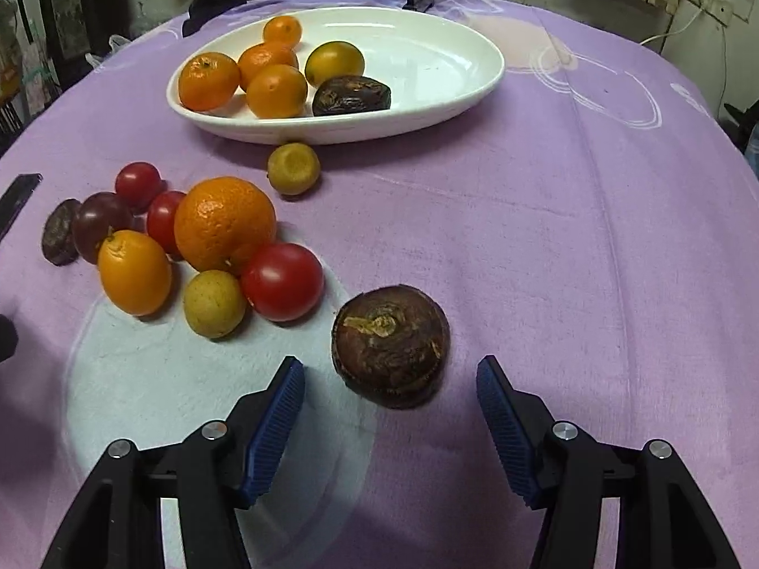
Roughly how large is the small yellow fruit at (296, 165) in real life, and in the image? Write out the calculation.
Real span ≈ 2.6 cm
Endpoints: (269, 182), (316, 154)
Apparent span = √((316 - 269)² + (182 - 154)²) = 55 px
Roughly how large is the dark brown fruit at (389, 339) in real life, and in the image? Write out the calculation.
Real span ≈ 4.2 cm
Endpoints: (373, 401), (405, 285)
Apparent span = √((405 - 373)² + (401 - 285)²) = 120 px
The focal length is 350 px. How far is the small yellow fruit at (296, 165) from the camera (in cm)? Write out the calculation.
Distance from the camera = focal length × real span / apparent span = 350 × 2.6 / 55 = 16.5 cm
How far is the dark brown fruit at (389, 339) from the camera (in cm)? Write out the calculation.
Distance from the camera = focal length × real span / apparent span = 350 × 4.2 / 120 = 12.2 cm
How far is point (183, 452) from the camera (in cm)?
6.3
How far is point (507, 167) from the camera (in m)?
0.19
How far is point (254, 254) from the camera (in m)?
0.13
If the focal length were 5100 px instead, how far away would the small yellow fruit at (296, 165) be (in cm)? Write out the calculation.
Distance from the camera = focal length × real span / apparent span = 5100 × 2.6 / 55 = 241.1 cm
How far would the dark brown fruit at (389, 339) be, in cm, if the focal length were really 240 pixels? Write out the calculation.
Distance from the camera = focal length × real span / apparent span = 240 × 4.2 / 120 = 8.4 cm
